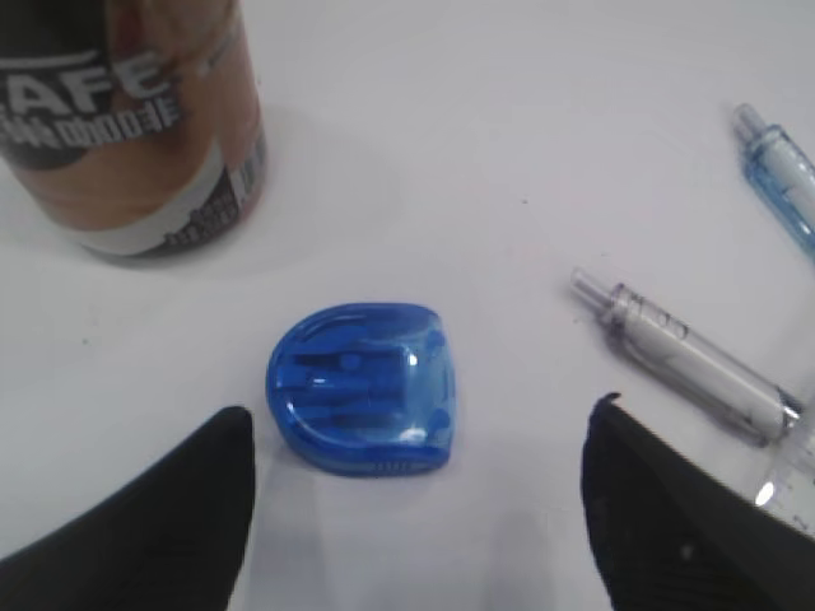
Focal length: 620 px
### In a left-right mirrored copy of this photo, which side shows the bottle located at x=131, y=130, left or right?
(a) left
(b) right
b

### If a laser pointer held at the bottle located at x=131, y=130 put its dot on the blue pencil sharpener located at x=361, y=381, in which direction across the image was it shining, right or left?
(a) left
(b) right
b

